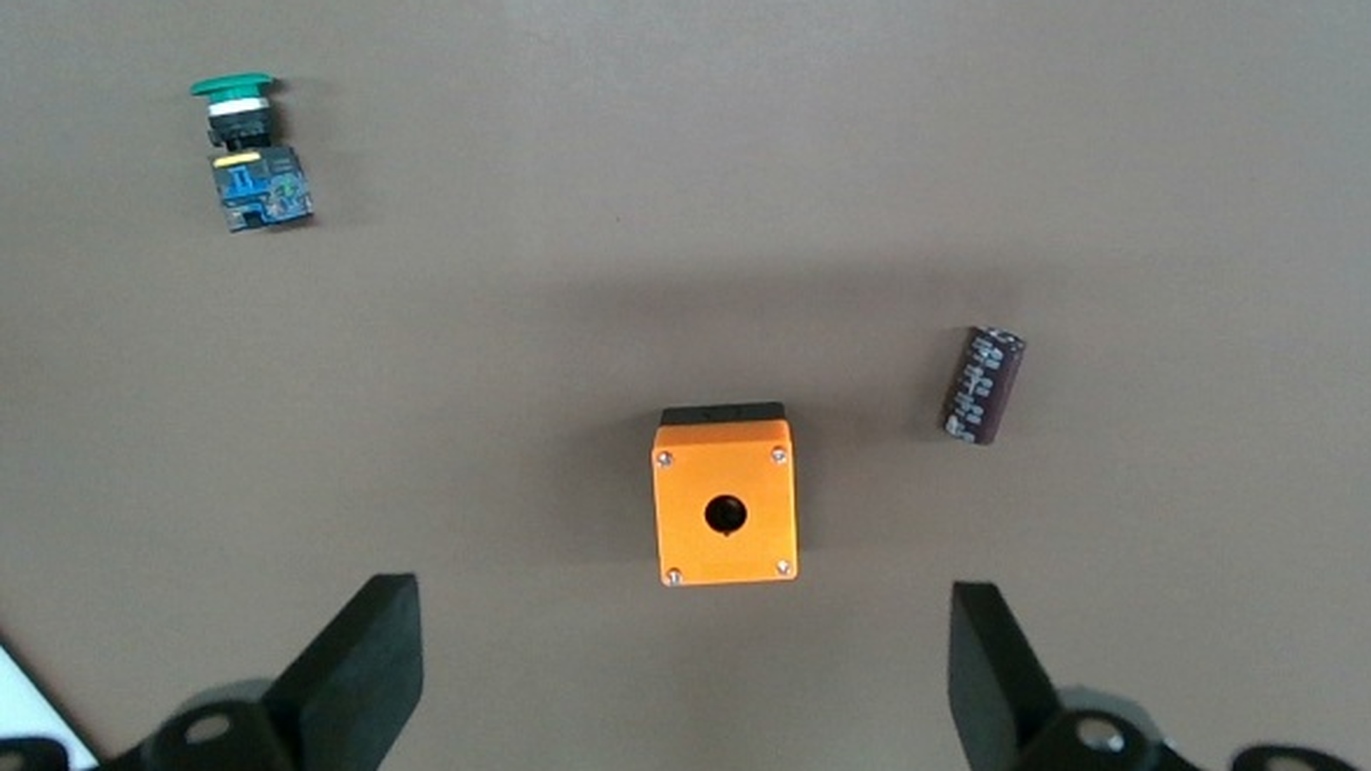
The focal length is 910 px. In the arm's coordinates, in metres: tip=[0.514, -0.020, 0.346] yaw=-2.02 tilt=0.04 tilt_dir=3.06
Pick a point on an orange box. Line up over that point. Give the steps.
Orange box: at (725, 459)
Where the gripper would land: (719, 286)
Gap right in the picture ≈ 0.002 m
Gap up in the picture ≈ -0.081 m
Picture right, in the arm's axes = (cos(yaw), sin(yaw)) = (cos(-2.02), sin(-2.02)) = (-0.434, -0.901)
Picture up, in the arm's axes = (-sin(yaw), cos(yaw)) = (0.901, -0.434)
Move = gap right × picture right + gap up × picture up = 0.002 × (-0.434, -0.901) + (-0.081) × (0.901, -0.434) = (-0.074, 0.033) m
New position = tip + move = (0.514, -0.020) + (-0.074, 0.033) = (0.440, 0.013) m
Length of the move = √((-0.074)² + 0.033²) = 0.081 m
Already lined up (within 0.02 m)? 0.081 ≥ 0.02, so no
